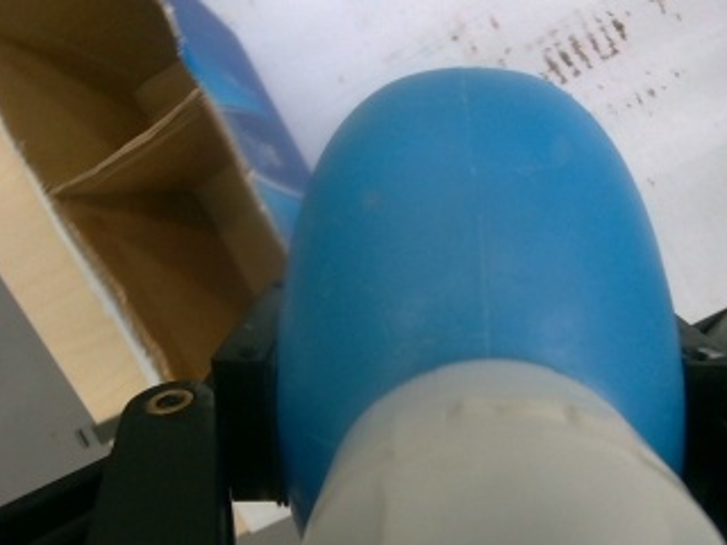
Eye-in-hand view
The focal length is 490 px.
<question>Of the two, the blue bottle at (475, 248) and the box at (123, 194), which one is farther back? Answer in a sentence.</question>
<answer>That would be the box.</answer>
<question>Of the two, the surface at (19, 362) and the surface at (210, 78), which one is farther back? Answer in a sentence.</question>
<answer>That would be the surface at (19, 362).</answer>
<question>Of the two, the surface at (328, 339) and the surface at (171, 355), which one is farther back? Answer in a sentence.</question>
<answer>That would be the surface at (171, 355).</answer>
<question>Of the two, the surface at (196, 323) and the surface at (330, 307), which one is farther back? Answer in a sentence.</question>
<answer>That would be the surface at (196, 323).</answer>
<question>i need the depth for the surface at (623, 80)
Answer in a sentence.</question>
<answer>I'd say 36.5cm.</answer>
